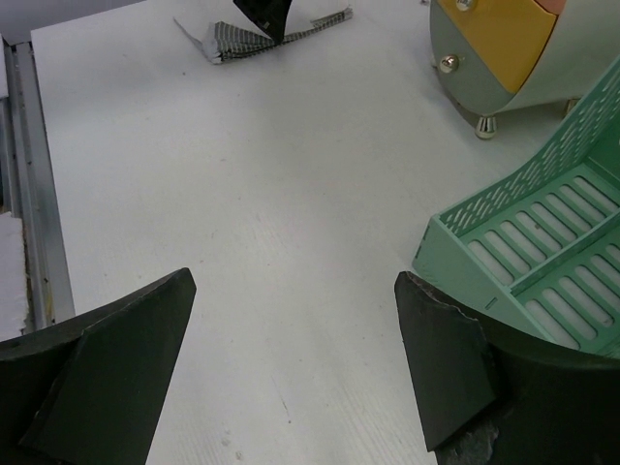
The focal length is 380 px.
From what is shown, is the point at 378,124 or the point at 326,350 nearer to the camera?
the point at 326,350

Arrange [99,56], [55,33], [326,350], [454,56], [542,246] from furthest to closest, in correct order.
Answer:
1. [55,33]
2. [99,56]
3. [454,56]
4. [542,246]
5. [326,350]

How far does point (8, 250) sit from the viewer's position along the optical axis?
0.42 m

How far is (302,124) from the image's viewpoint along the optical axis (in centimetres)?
51.0

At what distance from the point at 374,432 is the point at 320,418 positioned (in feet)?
0.15

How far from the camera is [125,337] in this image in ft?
0.32

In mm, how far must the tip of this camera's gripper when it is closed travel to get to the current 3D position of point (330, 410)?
221

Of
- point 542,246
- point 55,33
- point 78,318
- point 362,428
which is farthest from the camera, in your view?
point 55,33

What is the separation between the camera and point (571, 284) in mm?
374

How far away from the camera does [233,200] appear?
17.64 inches

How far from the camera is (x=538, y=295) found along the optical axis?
36.8cm

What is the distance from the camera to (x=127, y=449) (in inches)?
3.87

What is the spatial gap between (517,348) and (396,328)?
0.29m

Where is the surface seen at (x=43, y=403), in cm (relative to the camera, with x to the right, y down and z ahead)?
(-4.8, 3.0, 6.7)

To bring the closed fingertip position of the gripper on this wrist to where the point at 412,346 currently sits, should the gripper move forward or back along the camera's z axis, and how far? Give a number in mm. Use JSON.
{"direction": "back", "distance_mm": 20}

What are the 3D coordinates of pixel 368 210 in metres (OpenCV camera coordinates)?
(0.066, -0.031, 0.433)

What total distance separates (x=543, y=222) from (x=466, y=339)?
394 millimetres

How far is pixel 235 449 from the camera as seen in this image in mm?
312

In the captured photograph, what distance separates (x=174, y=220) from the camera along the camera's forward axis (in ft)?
1.43

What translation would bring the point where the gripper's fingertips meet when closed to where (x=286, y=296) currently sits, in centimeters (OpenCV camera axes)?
(-1.8, 4.2, 23.2)

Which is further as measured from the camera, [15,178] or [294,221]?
[15,178]

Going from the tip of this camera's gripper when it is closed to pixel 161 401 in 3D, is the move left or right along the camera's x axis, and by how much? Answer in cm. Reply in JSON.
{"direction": "left", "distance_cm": 4.2}

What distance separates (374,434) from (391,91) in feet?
1.44

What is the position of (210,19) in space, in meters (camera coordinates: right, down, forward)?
(-0.173, -0.379, 0.653)

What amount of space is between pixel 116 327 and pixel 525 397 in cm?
8.9

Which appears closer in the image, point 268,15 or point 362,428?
point 362,428

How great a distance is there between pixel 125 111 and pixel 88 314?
524 mm
